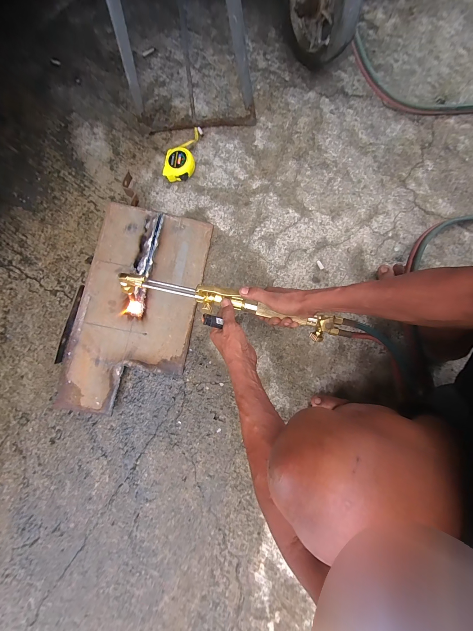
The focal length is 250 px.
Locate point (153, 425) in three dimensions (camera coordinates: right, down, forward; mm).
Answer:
(-186, 245, 558)

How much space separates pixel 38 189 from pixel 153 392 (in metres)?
0.61

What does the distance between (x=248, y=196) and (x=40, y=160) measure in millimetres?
567

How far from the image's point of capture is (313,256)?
0.61 metres

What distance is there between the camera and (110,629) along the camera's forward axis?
1.601 ft

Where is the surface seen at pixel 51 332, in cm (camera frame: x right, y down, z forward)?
(-44.2, 4.1, 59.6)

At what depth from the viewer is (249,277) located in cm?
60.9

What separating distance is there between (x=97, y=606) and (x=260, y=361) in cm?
58.1

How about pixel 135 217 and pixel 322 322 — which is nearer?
pixel 322 322

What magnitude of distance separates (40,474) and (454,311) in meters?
0.82

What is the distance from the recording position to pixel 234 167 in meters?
0.65

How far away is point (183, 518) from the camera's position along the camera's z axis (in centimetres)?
52.3

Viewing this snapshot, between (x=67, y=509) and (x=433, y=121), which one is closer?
(x=67, y=509)

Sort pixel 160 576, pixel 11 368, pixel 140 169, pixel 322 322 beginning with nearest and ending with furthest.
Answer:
pixel 322 322, pixel 160 576, pixel 11 368, pixel 140 169

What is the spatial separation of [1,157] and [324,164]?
34.41 inches

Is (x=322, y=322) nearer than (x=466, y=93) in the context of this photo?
Yes

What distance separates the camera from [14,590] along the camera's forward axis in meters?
0.50

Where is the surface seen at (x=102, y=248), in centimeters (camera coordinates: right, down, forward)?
(-31.2, -15.7, 58.3)

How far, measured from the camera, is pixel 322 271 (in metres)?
0.60

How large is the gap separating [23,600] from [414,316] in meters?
0.90

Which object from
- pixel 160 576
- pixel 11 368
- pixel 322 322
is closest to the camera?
pixel 322 322

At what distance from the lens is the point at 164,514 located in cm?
52.7

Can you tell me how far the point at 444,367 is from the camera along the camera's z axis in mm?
540
